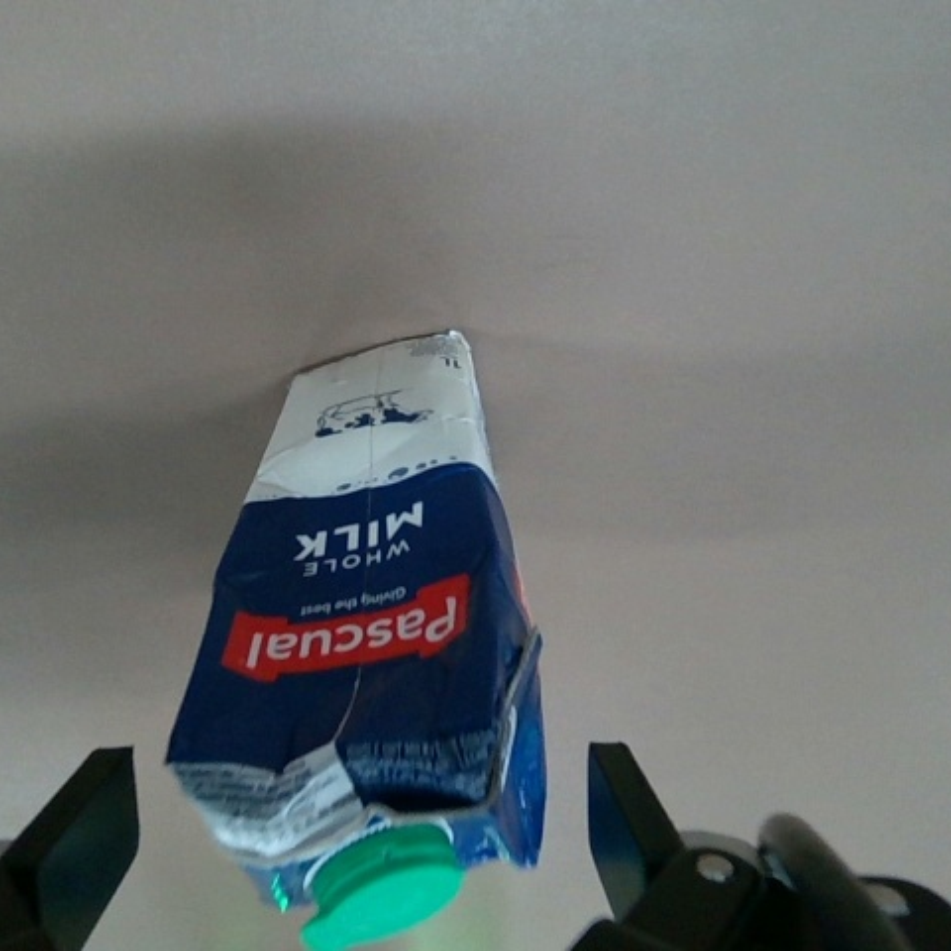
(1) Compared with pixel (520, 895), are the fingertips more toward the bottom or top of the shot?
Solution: top
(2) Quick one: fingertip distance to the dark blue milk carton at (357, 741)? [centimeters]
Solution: 2.6
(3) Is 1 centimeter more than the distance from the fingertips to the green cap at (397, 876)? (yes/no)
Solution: no
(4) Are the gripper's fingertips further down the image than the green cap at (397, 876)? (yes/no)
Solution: no
